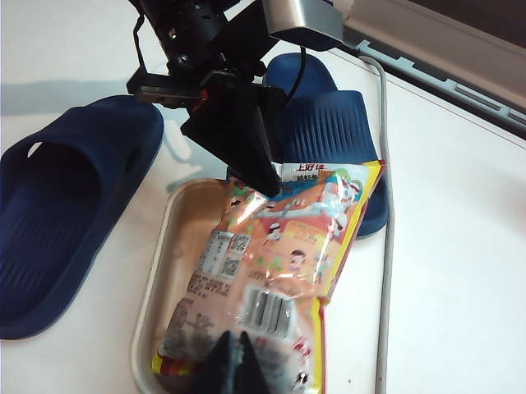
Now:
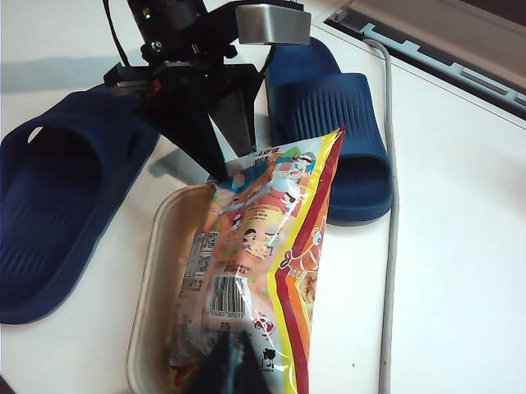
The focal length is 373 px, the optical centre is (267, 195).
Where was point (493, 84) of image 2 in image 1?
[486, 100]
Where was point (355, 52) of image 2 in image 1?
[351, 68]
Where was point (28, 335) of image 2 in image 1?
[25, 348]
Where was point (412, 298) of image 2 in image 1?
[407, 312]
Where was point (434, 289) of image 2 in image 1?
[429, 303]
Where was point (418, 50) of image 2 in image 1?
[413, 66]
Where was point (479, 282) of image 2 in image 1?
[473, 297]
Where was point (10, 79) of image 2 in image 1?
[11, 92]
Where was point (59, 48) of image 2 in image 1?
[60, 61]
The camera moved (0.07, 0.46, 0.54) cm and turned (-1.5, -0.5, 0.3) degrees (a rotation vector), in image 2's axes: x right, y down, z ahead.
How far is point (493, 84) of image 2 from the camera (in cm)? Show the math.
In image 1: (486, 100)
Lens distortion: small
With the camera's turn undone = (486, 100) rotated by (1.5, 0.5, -0.3) degrees = (491, 88)
Disparity in y = 88 - 84 = 4 px, too small to triangulate
Estimated depth ≈ 51.5 cm
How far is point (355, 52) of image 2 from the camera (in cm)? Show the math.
In image 1: (351, 68)
Lens distortion: small
With the camera's turn undone = (351, 68) rotated by (1.5, 0.5, -0.3) degrees = (355, 56)
Disparity in y = 56 - 52 = 4 px, too small to triangulate
Estimated depth ≈ 53.8 cm
